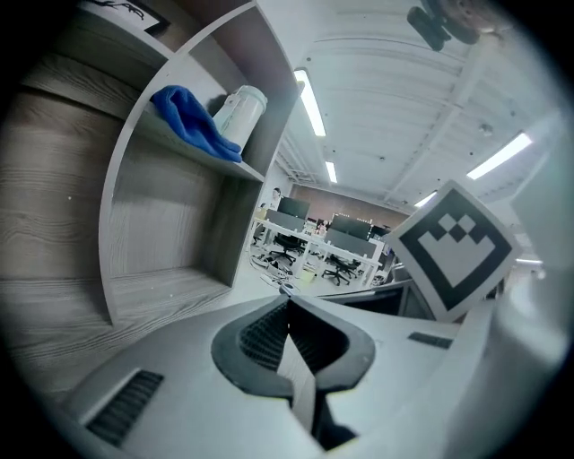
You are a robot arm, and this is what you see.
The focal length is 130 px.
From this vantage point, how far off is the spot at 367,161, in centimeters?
274.3 cm
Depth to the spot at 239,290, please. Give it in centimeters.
31.1 cm
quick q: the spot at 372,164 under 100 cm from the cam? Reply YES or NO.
NO
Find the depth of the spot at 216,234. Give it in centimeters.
33.6 cm
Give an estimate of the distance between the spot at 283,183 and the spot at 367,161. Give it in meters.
2.952 m
